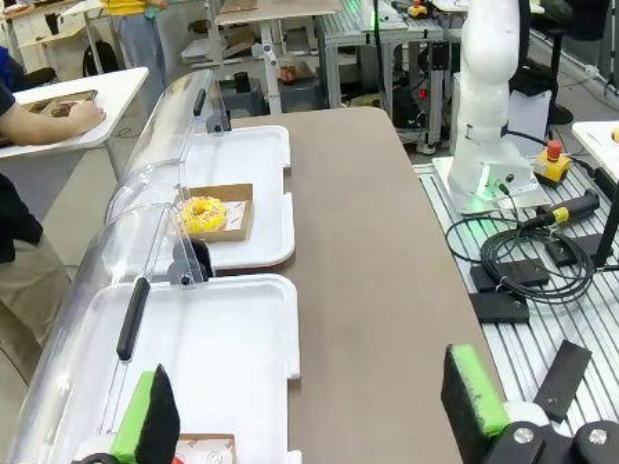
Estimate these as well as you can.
Input: I'd like the distance from the camera to point x=206, y=337. Tell me briefly.
Output: From where the picture was taken, point x=206, y=337 is about 64.5 centimetres away.
Input: I'd like the distance from the camera to point x=499, y=453. Tell me briefly.
Output: Measured from the camera, point x=499, y=453 is 8.8 centimetres away.
Input: How far does the camera sit from point x=271, y=211? Tell me briefly.
Output: Point x=271, y=211 is at a depth of 86.2 centimetres.
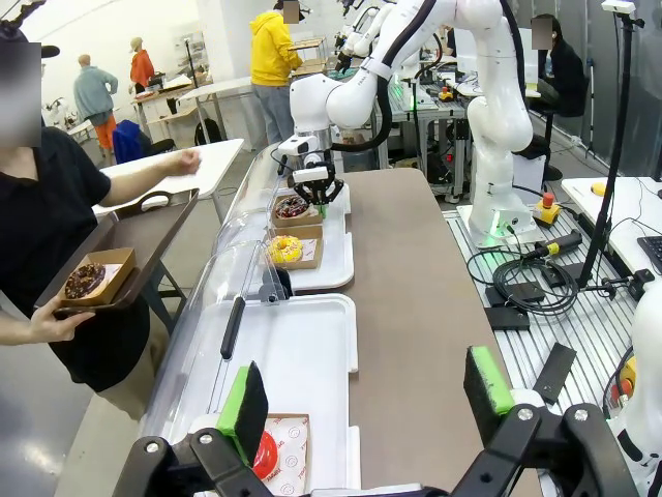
Input: I'd like the distance from the camera to the red donut at x=267, y=456. Tell me briefly.
Output: From where the picture was taken, the red donut at x=267, y=456 is about 45.3 centimetres away.
Input: I'd like the distance from the camera to point x=35, y=226. Tell me briefly.
Output: Measured from the camera, point x=35, y=226 is 54.9 centimetres away.
Input: How far does the camera sit from point x=173, y=186? Tell me briefly.
Output: Point x=173, y=186 is at a depth of 140.5 centimetres.
